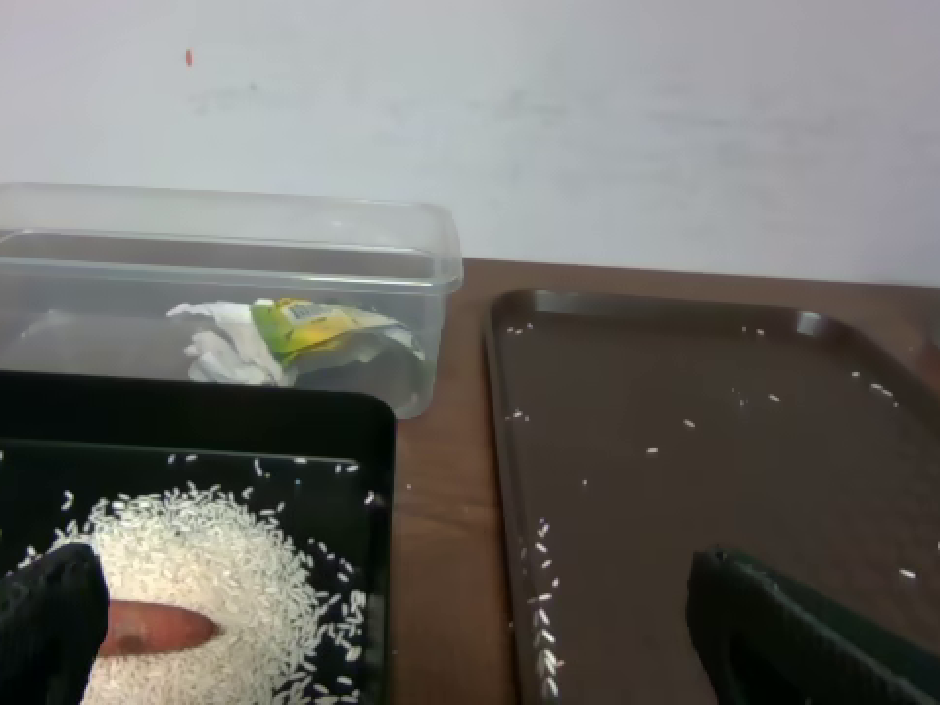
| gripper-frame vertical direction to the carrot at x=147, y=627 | Down. |
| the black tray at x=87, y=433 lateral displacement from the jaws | Left: 17 cm. |
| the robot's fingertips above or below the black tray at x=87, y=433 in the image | Below. |
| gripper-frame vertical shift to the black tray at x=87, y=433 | Down: 12 cm. |
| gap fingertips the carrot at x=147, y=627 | 19 cm. |
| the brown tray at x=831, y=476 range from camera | 36 cm. |
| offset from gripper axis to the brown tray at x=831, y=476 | Right: 25 cm and down: 15 cm. |
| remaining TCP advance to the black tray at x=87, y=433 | 23 cm. |
